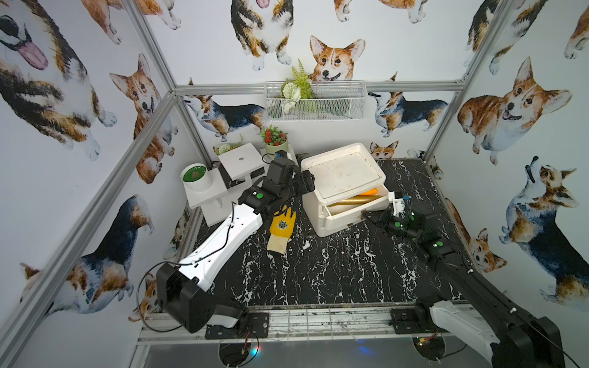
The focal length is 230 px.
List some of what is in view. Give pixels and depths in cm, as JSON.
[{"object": "green fern plant", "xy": [300, 86], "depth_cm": 82.5}, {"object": "white cup green inside", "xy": [197, 176], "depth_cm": 86.9}, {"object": "small white flower plant", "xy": [223, 148], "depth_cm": 106.9}, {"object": "white stepped display shelf", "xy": [241, 162], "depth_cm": 92.7}]
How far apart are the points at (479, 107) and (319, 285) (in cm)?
92.9
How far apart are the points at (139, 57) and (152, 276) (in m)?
0.750
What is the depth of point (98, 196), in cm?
58.2
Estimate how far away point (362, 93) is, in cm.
93.6
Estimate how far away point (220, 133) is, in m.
1.127
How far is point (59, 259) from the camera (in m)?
0.481
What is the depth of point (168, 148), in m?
0.908
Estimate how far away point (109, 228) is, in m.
0.630
